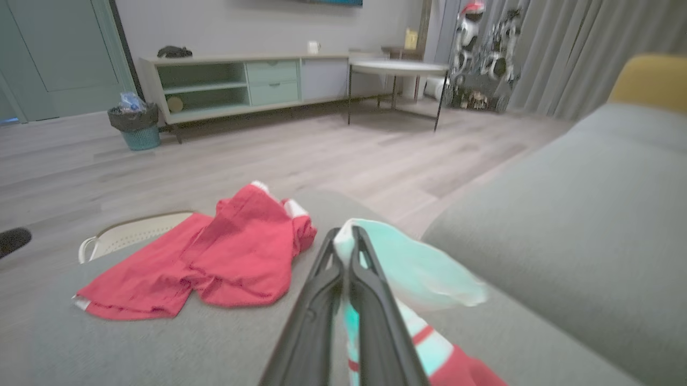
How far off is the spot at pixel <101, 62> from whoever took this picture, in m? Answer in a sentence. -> I'd say 1.83 metres.
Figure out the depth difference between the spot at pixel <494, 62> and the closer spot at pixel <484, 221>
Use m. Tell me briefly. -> Roughly 2.19 metres farther from the camera.
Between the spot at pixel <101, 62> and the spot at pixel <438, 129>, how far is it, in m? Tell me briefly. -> Best guess: 2.62 metres.
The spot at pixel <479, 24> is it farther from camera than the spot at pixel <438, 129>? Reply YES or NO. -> YES.
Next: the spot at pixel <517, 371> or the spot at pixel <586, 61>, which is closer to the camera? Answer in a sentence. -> It looks like the spot at pixel <517, 371> is nearer.
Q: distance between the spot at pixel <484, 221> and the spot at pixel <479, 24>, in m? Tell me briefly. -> Close to 3.44 metres.
